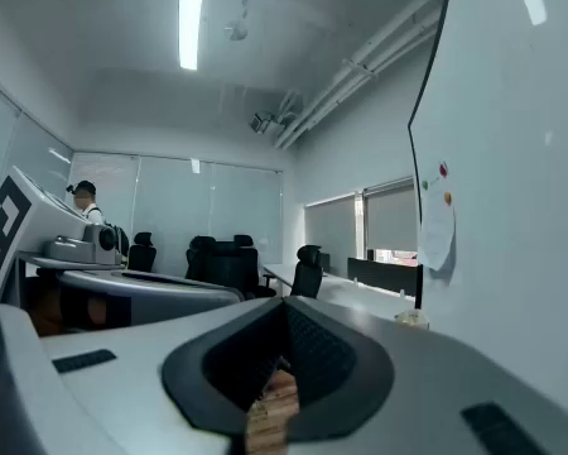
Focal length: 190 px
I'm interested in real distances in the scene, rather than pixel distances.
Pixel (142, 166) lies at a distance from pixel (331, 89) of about 266 centimeters.
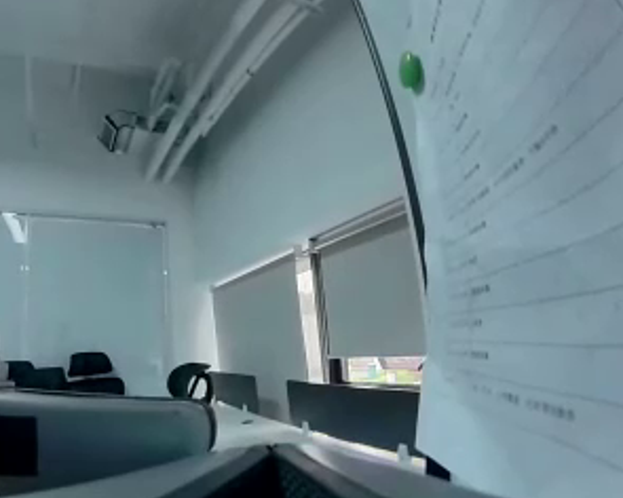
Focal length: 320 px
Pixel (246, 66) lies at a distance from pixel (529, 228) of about 192 centimeters.
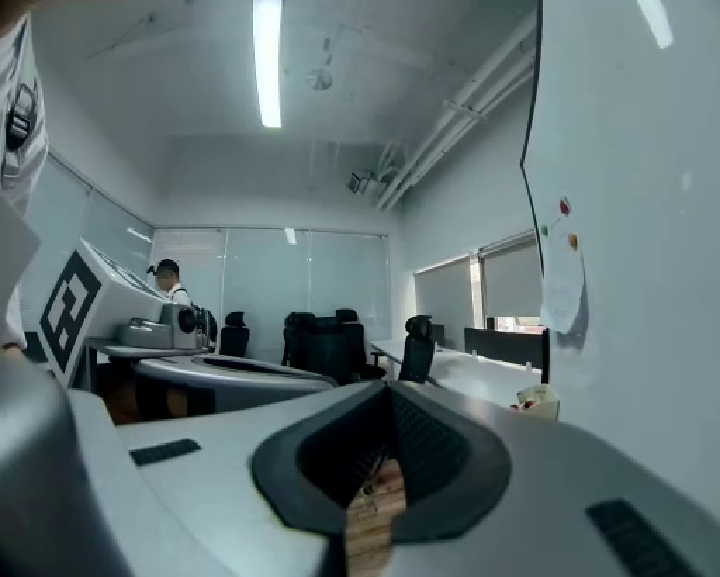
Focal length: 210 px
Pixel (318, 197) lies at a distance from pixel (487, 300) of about 253 centimeters.
